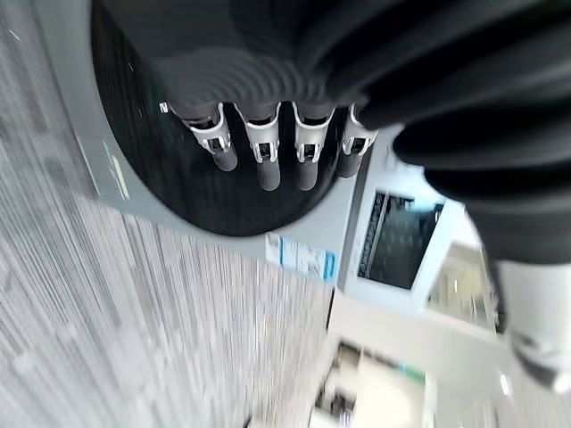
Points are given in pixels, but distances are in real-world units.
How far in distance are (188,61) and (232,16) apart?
18 millimetres

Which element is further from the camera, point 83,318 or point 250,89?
point 83,318

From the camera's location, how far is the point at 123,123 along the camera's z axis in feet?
1.485

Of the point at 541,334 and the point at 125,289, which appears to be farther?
the point at 125,289

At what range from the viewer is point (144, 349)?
1021mm

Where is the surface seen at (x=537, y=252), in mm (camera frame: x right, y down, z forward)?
(67, 6, 76)

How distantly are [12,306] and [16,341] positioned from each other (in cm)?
9.3

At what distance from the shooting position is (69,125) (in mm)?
595

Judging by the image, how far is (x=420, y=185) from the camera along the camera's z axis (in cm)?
35.6

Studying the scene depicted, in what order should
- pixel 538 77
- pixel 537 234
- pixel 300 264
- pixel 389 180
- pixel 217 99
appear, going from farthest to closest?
1. pixel 300 264
2. pixel 389 180
3. pixel 217 99
4. pixel 537 234
5. pixel 538 77

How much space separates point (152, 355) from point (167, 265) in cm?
37.2

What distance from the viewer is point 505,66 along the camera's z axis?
1.70 inches

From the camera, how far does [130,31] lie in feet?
0.216

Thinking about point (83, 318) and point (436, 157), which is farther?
point (83, 318)

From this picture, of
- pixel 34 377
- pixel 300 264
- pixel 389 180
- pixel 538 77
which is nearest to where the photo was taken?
pixel 538 77

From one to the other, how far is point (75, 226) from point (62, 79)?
32.7cm

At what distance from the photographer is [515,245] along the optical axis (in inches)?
3.08

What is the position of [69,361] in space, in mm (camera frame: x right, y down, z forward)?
(-614, 362, 766)

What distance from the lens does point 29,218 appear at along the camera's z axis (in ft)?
1.914

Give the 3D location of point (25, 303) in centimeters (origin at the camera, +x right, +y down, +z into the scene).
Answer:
(-59.9, 16.5, 62.2)

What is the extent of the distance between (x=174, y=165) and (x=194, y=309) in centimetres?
93.3

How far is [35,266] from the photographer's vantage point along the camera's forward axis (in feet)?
2.031

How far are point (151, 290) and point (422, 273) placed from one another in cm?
89.4
